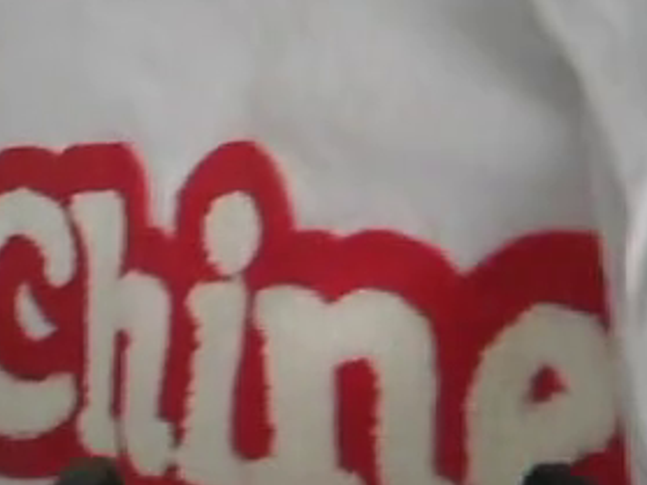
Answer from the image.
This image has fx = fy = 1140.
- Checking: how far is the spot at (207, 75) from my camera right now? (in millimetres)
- Approximately 243 mm.
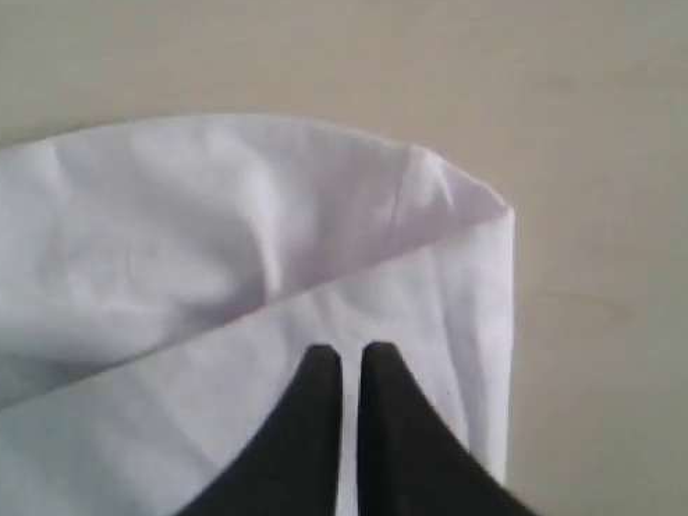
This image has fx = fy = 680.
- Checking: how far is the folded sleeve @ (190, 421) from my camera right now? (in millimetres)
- Approximately 173 mm.
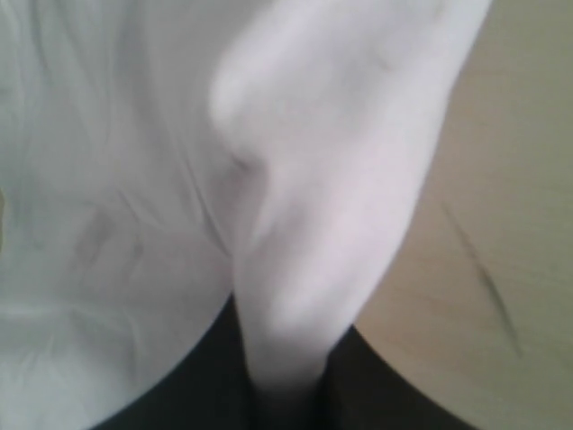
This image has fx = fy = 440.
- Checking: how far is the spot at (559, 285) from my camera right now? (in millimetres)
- Approximately 125 mm.
